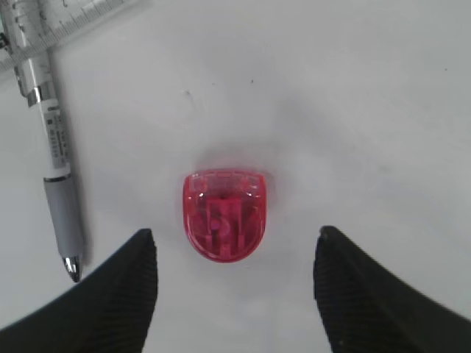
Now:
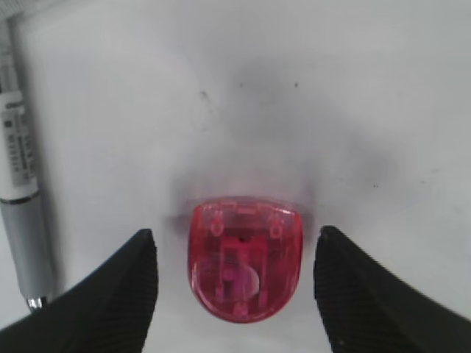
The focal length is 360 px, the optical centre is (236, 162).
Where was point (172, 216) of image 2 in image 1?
[171, 187]
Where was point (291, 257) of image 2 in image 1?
[259, 208]
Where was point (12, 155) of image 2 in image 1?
[53, 144]
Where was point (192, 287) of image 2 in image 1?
[187, 234]
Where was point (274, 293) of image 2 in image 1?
[249, 236]
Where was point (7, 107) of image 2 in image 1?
[49, 109]
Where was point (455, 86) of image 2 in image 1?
[367, 75]
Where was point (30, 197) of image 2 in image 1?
[65, 177]
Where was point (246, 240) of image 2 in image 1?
[226, 197]
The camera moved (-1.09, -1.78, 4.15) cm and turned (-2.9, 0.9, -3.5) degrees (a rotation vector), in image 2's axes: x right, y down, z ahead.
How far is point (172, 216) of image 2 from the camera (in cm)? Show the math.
In image 1: (171, 187)
Lens distortion: small
With the camera's turn undone = (171, 187) rotated by (2.9, -0.9, 3.5) degrees = (164, 165)
Disparity in y = 165 - 216 = -51 px
Pixels from centre = 165 - 162 = 3 px
Depth = (focal length × move down - pixels from centre × move ahead) / disparity = (360 × (-1.78) - 3 × 4.15) / (-51) = (-640.8 - 12.45) / (-51) = -653.25 / (-51) = 12.8 cm
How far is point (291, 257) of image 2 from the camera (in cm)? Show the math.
In image 1: (259, 208)
Lens distortion: small
With the camera's turn undone = (259, 208) rotated by (2.9, -0.9, 3.5) degrees = (251, 191)
Disparity in y = 191 - 257 = -66 px
Pixels from centre = 191 - 162 = 29 px
Depth = (focal length × move down - pixels from centre × move ahead) / disparity = (360 × (-1.78) - 29 × 4.15) / (-66) = (-640.8 - 120.35) / (-66) = -761.15 / (-66) = 11.5 cm
